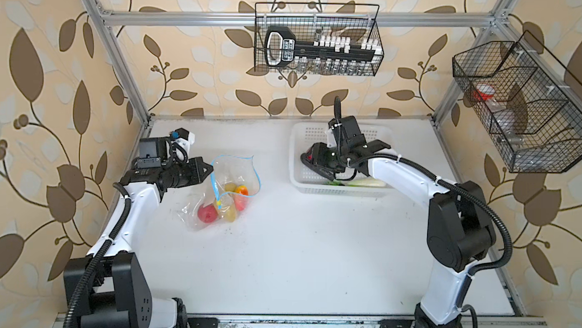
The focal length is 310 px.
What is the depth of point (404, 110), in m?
1.23
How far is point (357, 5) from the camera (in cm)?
91.1
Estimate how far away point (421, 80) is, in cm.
112.6
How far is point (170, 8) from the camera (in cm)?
92.9
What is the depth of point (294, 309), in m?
0.80
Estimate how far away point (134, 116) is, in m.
1.21
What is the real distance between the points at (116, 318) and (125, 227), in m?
0.13
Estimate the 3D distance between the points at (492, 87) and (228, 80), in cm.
83.5
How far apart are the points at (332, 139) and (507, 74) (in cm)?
54.6
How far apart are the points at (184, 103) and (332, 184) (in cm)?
65.8
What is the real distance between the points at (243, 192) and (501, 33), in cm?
90.0
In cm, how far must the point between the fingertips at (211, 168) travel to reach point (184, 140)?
12.2
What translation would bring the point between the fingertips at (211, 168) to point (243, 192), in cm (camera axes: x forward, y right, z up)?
8.3, 8.1, -7.7
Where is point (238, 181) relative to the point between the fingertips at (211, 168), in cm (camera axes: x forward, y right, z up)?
13.3, 6.0, -5.0
